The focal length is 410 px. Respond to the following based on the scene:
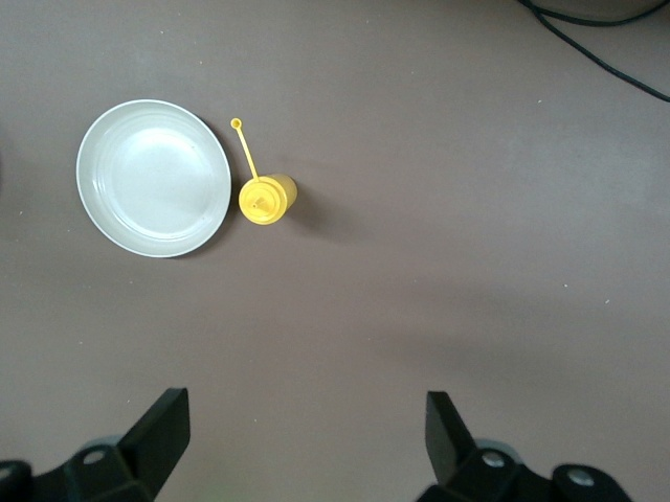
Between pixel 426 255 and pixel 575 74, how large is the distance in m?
0.29

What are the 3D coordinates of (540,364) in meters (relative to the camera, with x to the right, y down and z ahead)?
(0.294, 0.162, 0.582)

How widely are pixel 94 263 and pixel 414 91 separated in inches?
19.33

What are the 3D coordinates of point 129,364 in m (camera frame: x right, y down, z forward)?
(-0.306, 0.164, 0.592)

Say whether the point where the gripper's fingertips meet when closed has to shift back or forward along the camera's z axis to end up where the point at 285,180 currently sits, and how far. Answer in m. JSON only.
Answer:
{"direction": "forward", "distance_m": 0.320}

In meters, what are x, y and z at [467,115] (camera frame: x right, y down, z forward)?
(0.166, -0.176, 0.517)

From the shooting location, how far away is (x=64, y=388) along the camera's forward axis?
60.0cm

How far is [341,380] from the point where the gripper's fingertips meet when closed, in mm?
446

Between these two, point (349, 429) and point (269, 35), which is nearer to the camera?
point (269, 35)

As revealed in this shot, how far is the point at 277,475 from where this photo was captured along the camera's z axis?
0.62m

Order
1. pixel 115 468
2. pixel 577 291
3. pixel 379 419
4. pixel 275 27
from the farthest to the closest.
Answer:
pixel 379 419 > pixel 577 291 > pixel 275 27 > pixel 115 468

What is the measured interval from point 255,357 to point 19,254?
0.36 meters

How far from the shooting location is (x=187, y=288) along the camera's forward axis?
1.861 feet

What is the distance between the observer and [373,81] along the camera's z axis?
1.673ft

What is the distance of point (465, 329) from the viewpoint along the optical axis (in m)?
0.57

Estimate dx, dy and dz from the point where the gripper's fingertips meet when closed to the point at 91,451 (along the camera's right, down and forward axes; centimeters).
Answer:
(-5.7, -0.5, -5.4)

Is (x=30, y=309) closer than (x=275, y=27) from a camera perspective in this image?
No

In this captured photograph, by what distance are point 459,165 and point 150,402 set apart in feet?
1.84

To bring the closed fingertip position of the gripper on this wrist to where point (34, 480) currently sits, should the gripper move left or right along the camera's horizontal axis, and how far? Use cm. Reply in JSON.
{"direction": "left", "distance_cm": 6.8}

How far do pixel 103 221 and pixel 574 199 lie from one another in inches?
24.58

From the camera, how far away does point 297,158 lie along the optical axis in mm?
529

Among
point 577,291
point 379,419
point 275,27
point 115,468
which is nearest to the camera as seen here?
point 115,468

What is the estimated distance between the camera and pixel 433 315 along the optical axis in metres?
0.57

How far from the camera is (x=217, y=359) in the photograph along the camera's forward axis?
58.8 centimetres

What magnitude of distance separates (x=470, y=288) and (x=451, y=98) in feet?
0.83

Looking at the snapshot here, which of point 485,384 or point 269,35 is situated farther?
point 485,384

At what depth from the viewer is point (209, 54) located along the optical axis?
1.662ft
